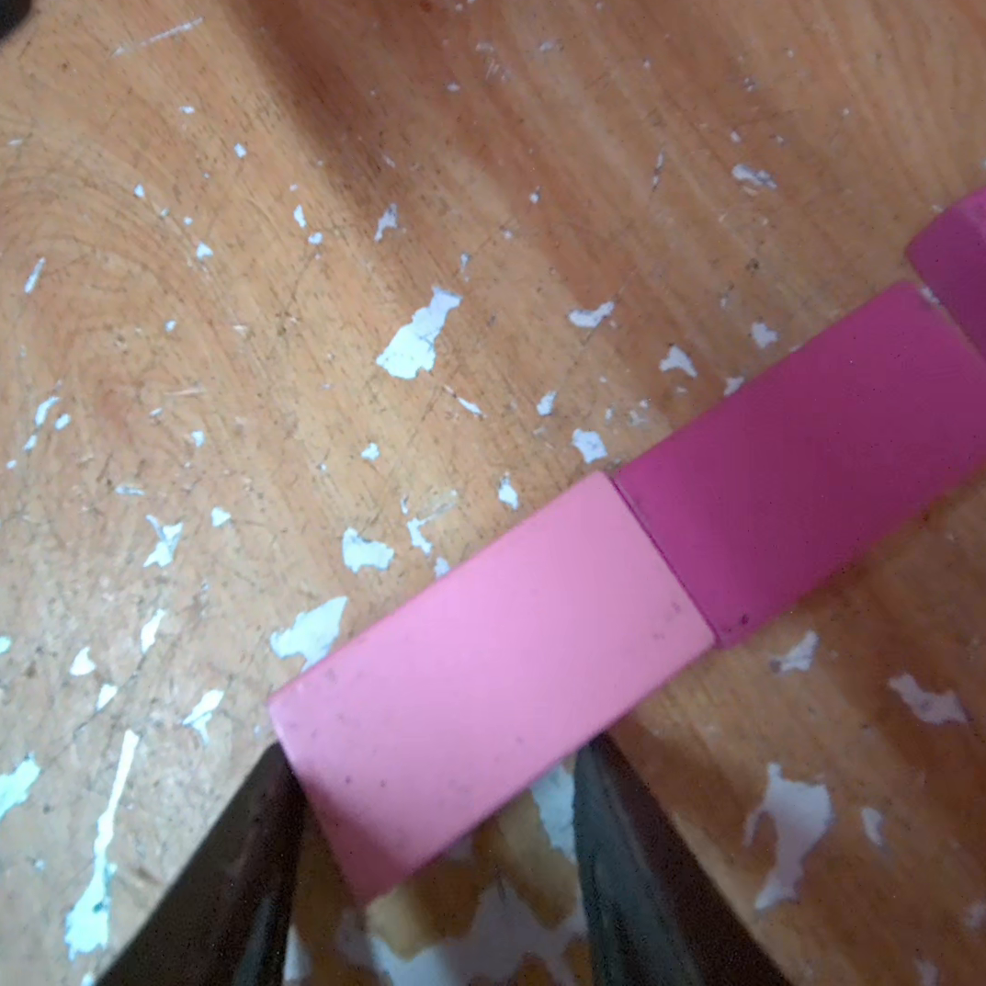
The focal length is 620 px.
Longest visible extent of the skewed light pink block at 536,643? Answer in a sentence.
Lengthwise, the skewed light pink block at 536,643 comes in at around 6 centimetres.
Guess how far the skewed light pink block at 536,643 is from the lens. Answer in a sentence.
In camera coordinates, the skewed light pink block at 536,643 has a depth of 9 centimetres.
